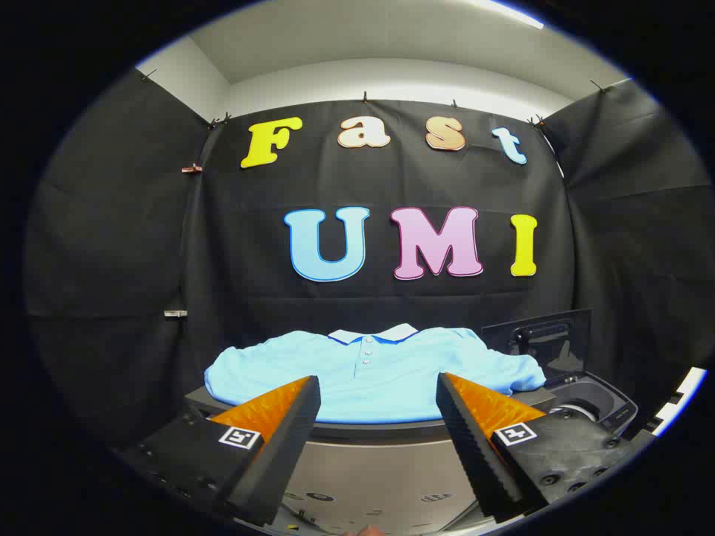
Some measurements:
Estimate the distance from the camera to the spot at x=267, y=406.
Looks like 9.9 centimetres.
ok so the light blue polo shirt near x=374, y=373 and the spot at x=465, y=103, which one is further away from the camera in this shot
The more distant is the spot at x=465, y=103.
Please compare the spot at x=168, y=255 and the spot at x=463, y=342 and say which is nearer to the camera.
It's the spot at x=463, y=342.
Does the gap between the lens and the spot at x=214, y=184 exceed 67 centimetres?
yep
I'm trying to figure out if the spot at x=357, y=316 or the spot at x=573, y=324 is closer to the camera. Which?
The spot at x=573, y=324 is nearer.
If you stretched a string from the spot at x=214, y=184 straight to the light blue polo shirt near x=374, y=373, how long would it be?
It comes to 109.7 centimetres.
